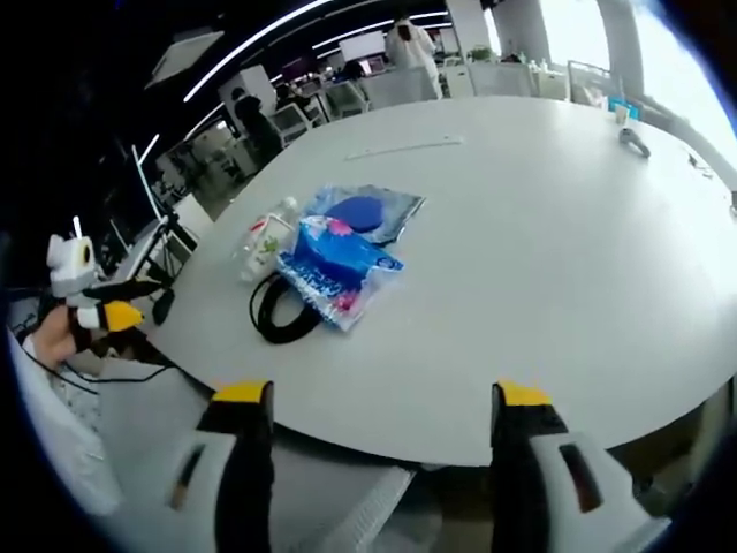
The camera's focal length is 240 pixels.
Which is nearest the camera out of the packet at column 333, row 265 and the bottle at column 265, row 242?
The nearer one is the packet.
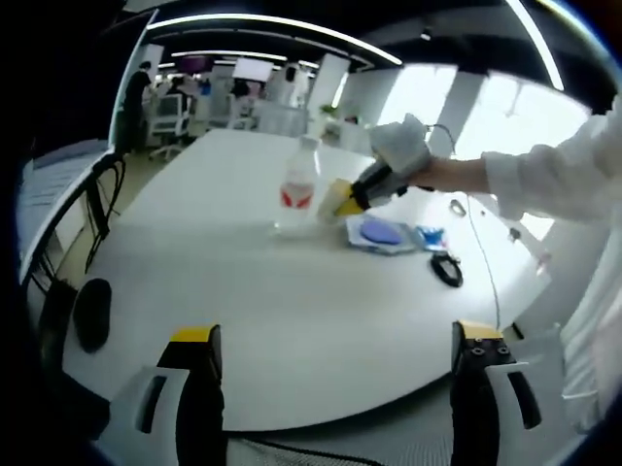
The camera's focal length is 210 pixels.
Which is nearest the camera out of the upright bottle at column 297, row 192 and the yellow disc at column 332, row 199?
The nearer one is the upright bottle.
